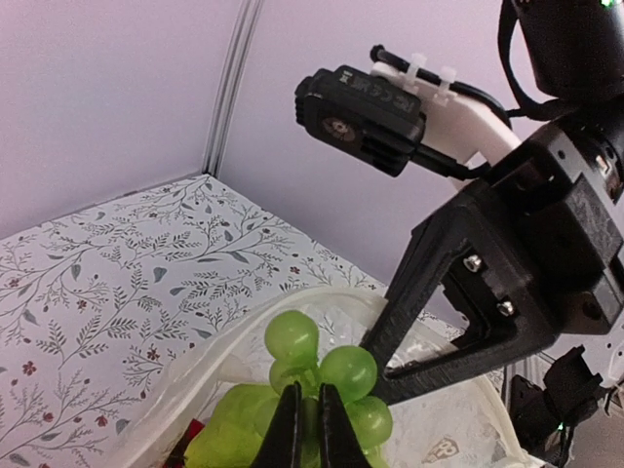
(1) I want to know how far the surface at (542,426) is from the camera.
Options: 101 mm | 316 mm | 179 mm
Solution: 316 mm
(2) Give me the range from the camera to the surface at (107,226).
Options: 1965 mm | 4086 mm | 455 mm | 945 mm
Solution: 455 mm
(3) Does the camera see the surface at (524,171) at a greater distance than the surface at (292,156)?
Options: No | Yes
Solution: No
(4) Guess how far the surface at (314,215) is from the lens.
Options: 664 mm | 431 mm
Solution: 664 mm
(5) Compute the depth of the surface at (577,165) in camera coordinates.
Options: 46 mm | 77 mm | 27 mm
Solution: 77 mm
